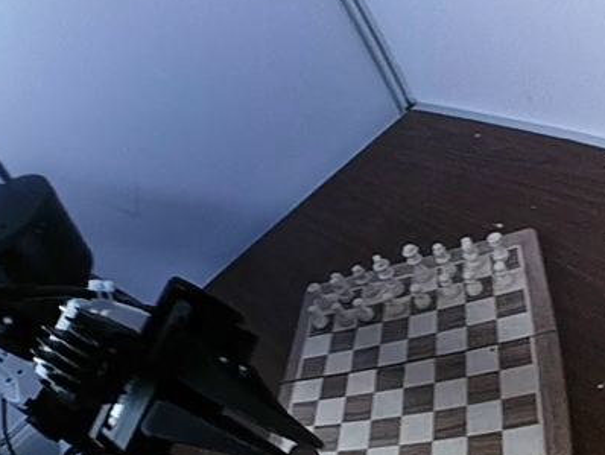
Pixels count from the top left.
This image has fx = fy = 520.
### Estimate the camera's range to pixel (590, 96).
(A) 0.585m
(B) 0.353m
A

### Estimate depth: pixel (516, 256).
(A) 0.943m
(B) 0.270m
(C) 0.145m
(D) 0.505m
D

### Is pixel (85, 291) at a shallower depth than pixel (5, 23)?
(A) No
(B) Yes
B

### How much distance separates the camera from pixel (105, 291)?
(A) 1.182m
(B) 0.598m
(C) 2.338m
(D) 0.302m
D

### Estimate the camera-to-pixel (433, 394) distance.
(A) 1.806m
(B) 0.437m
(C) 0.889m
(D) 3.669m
B

